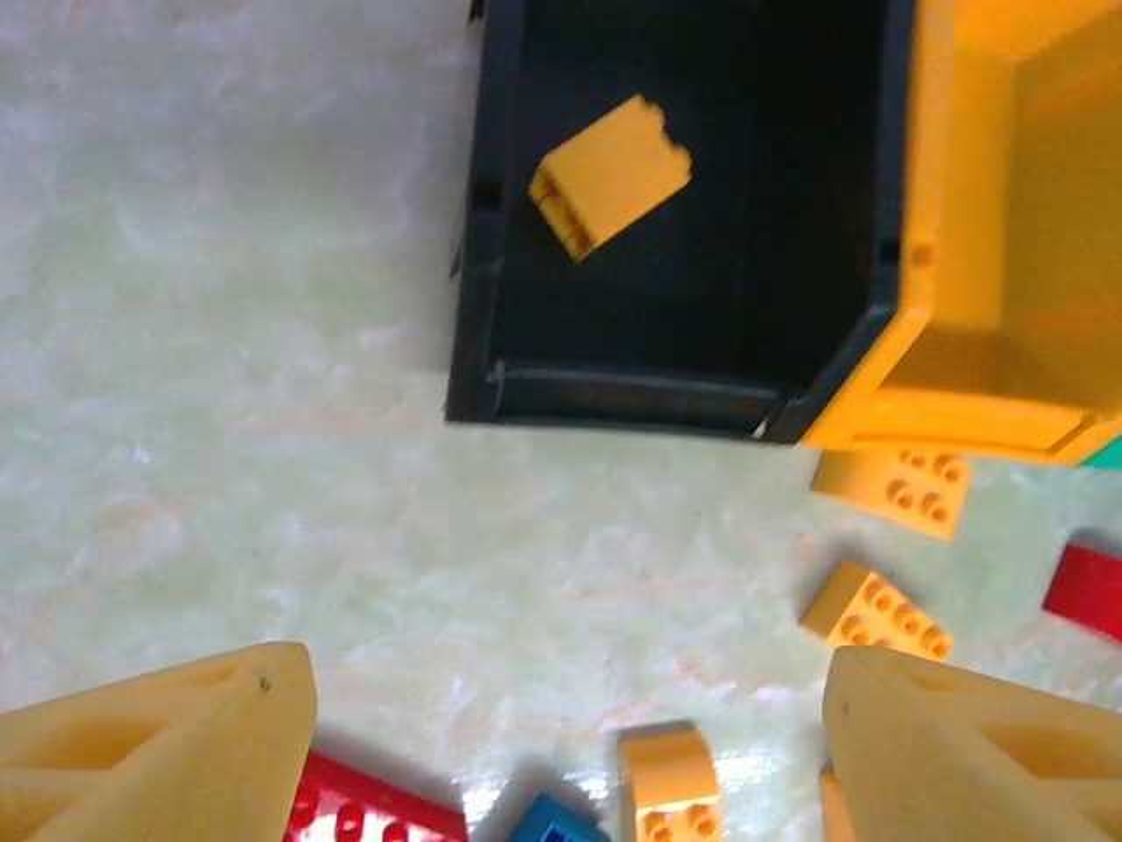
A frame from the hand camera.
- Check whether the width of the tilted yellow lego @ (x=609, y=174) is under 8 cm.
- Yes.
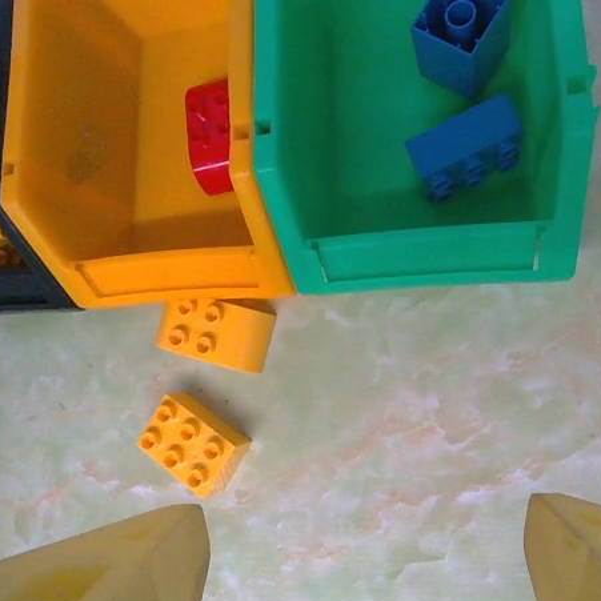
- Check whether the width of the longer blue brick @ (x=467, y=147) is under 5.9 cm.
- Yes.
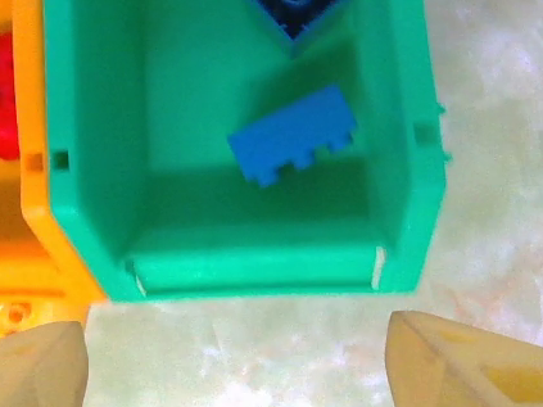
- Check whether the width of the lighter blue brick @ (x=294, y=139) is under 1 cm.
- No.
